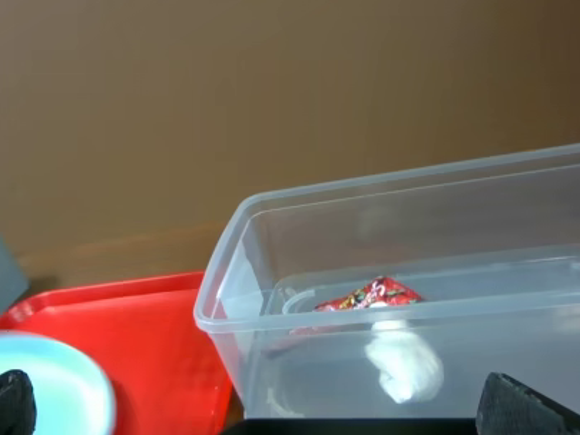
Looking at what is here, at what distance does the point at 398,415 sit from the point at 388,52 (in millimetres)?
406

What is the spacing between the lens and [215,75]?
21.99 inches

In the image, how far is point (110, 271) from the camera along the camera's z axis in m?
0.569

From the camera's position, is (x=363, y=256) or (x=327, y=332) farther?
(x=363, y=256)

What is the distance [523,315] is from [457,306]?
0.029 meters

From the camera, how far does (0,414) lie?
0.078m

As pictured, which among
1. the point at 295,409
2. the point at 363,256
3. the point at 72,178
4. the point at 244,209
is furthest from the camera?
the point at 72,178

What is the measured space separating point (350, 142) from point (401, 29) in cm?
13.9

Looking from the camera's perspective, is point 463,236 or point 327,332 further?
point 463,236

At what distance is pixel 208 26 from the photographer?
53.6 cm

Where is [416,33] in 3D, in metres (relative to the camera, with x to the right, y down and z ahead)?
(0.139, -0.204, 0.528)

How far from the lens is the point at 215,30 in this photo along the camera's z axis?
537 mm

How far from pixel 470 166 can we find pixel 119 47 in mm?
423

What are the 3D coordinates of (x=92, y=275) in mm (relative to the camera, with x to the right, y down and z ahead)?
(-251, 74, 572)

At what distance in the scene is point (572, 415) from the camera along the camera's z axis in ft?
0.247

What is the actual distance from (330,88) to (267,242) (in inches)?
9.41

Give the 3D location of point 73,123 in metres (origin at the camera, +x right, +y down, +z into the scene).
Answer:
(-0.287, -0.124, 0.596)

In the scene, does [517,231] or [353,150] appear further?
[353,150]

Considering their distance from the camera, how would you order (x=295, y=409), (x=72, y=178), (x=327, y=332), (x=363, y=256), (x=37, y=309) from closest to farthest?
(x=327, y=332) → (x=295, y=409) → (x=363, y=256) → (x=37, y=309) → (x=72, y=178)

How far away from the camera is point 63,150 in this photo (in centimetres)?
61.3

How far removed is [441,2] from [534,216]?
0.263 meters

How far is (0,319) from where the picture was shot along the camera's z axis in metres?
0.486

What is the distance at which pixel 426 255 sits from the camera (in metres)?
0.420
